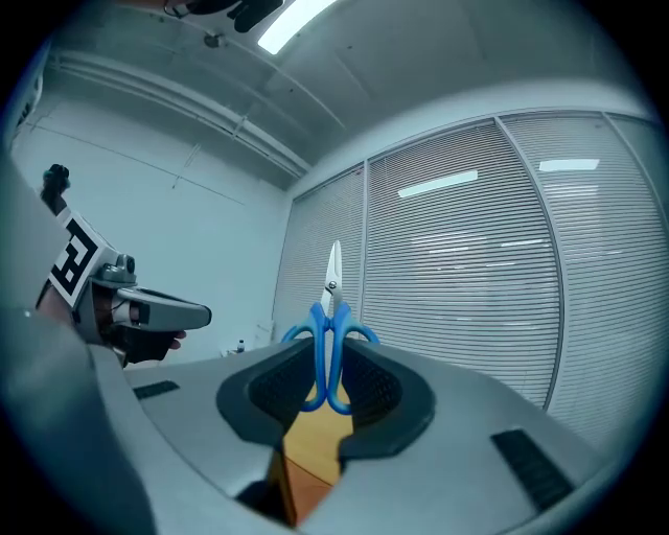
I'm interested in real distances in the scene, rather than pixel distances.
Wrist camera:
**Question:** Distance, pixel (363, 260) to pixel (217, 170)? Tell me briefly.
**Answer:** Pixel (363, 260) and pixel (217, 170) sit about 79.3 in from each other.

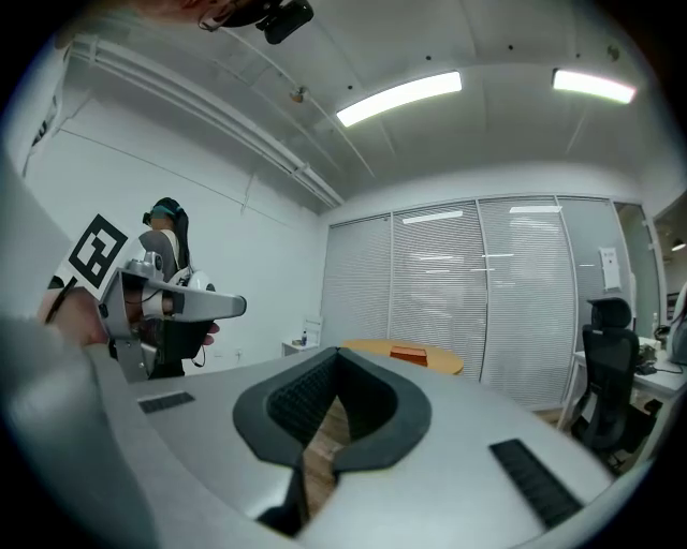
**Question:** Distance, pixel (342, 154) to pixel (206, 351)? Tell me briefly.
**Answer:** Pixel (342, 154) and pixel (206, 351) sit about 139.5 in from each other.

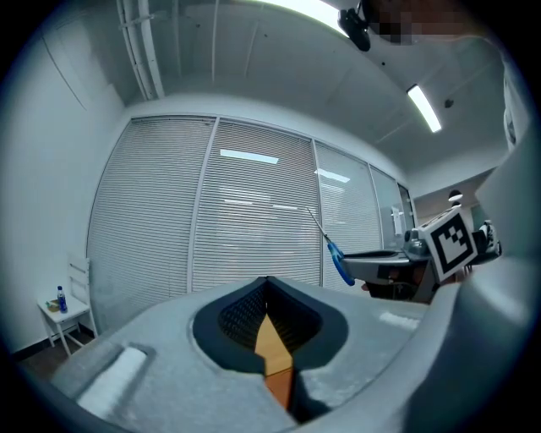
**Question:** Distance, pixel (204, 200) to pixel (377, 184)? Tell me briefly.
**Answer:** Pixel (204, 200) and pixel (377, 184) sit about 94.9 in from each other.

